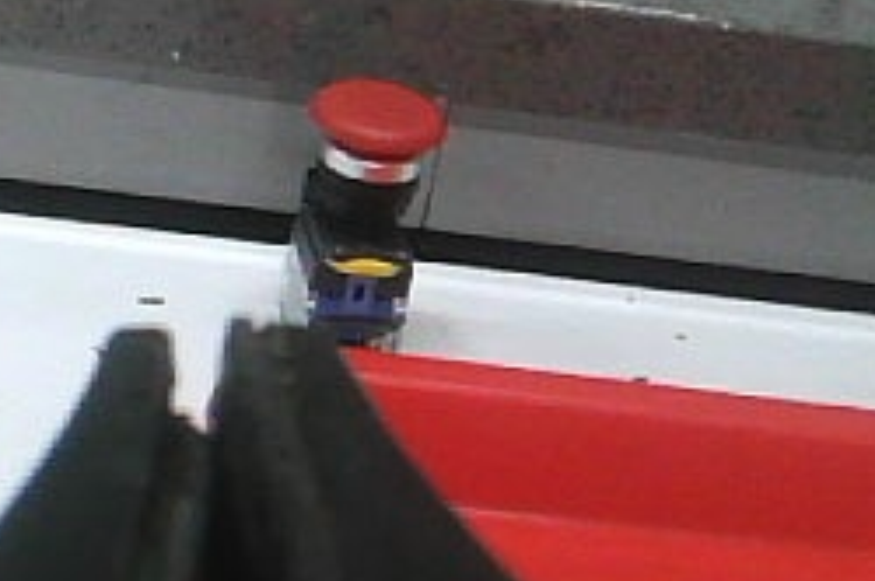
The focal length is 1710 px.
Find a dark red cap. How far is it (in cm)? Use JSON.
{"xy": [369, 117], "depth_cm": 47.5}
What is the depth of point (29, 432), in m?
0.443
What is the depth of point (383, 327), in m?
0.488
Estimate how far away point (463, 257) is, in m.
0.570
